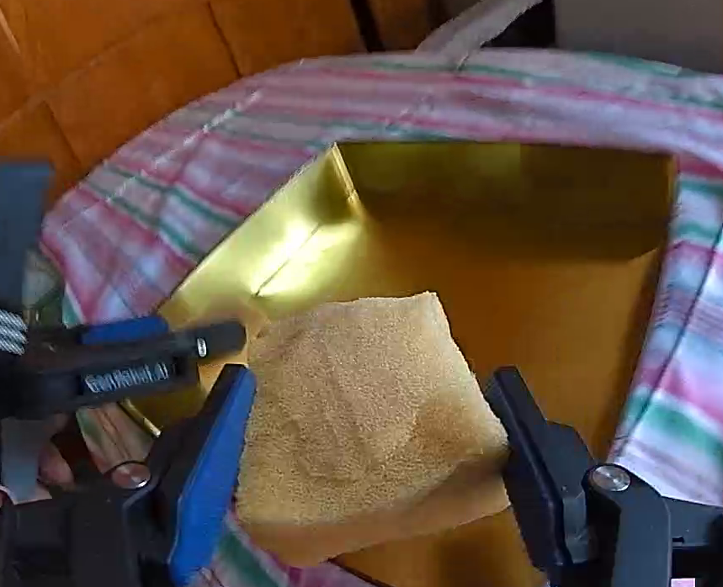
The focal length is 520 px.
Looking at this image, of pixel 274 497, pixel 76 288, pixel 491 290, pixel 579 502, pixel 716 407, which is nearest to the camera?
pixel 579 502

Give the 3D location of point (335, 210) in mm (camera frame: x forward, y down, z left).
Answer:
(430, -69, 22)

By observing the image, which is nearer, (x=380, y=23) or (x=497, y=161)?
(x=497, y=161)

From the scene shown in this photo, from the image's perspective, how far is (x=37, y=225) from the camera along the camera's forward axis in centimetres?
17.2

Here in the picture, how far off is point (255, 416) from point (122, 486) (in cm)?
5.2

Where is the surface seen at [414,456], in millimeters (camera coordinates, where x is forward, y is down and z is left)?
(103, 34, -11)

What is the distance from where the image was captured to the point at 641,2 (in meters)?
0.758

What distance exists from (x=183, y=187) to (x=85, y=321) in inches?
8.54

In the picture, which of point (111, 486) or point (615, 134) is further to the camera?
point (615, 134)

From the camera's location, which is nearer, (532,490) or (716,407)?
(532,490)

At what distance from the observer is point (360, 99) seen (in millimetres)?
598

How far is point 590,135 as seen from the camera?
38.6cm

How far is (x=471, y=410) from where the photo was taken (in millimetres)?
104

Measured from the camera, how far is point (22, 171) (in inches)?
6.54

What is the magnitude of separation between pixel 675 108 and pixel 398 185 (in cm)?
26.2

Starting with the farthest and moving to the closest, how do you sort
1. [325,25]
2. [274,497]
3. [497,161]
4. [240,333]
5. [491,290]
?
1. [325,25]
2. [497,161]
3. [491,290]
4. [240,333]
5. [274,497]

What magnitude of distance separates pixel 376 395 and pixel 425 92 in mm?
506

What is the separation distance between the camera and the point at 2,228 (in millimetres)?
161

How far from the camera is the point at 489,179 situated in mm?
360

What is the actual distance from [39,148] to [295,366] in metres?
0.864

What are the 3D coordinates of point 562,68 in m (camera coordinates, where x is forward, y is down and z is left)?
(0.481, -0.234, -0.214)

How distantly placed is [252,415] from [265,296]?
25.9 cm

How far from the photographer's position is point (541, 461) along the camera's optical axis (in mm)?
84
